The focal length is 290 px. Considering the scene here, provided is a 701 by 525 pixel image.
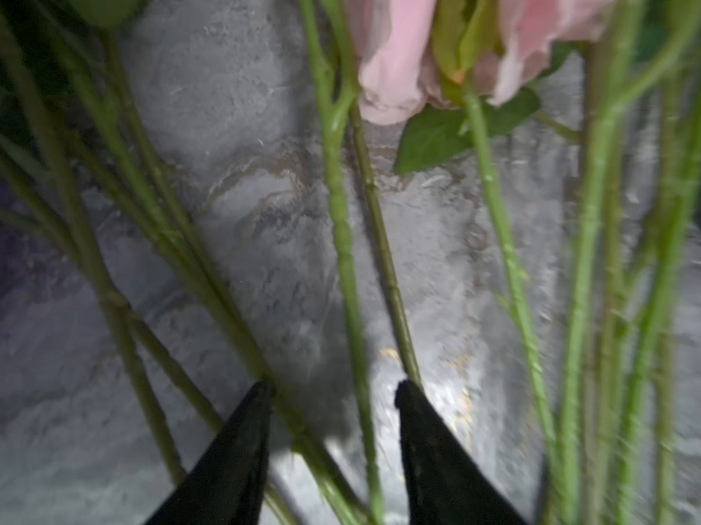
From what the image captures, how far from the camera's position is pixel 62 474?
0.096m

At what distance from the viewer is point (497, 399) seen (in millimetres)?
125

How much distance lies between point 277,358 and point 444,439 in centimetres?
5.9

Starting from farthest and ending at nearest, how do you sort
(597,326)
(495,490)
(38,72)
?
(597,326), (38,72), (495,490)

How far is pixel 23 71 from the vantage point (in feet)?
0.281

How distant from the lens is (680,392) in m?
0.141

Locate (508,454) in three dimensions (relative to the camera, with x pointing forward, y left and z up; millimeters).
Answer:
(127, -63, -72)

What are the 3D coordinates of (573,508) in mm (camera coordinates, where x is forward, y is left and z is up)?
(130, -90, -93)

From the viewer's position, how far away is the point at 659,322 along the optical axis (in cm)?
12.9

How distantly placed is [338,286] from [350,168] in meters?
0.042

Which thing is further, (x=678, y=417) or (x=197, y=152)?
(x=678, y=417)

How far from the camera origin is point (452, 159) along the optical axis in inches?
4.57

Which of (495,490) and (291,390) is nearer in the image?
(495,490)

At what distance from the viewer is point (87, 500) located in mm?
98

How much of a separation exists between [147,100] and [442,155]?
0.104m

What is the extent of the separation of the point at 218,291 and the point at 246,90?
6.8 centimetres

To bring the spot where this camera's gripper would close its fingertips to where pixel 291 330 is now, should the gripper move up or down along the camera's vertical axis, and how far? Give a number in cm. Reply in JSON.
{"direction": "up", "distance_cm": 2.3}

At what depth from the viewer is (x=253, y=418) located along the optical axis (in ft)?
0.274

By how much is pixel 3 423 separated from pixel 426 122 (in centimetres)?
16.9

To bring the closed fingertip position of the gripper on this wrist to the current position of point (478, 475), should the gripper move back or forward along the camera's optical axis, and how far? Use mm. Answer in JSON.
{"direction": "back", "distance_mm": 28}

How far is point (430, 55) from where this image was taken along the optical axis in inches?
3.30

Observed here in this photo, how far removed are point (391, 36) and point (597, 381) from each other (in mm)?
144

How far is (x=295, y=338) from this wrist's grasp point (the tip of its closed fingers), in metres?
0.028

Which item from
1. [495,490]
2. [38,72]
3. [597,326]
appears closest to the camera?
[495,490]

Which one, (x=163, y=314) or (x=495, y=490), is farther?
(x=163, y=314)

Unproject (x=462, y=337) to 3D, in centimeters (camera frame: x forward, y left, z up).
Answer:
(12.1, -4.4, -2.7)

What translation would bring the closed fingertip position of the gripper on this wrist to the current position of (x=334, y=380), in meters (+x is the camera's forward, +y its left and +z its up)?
(0.015, 0.001, 0.005)
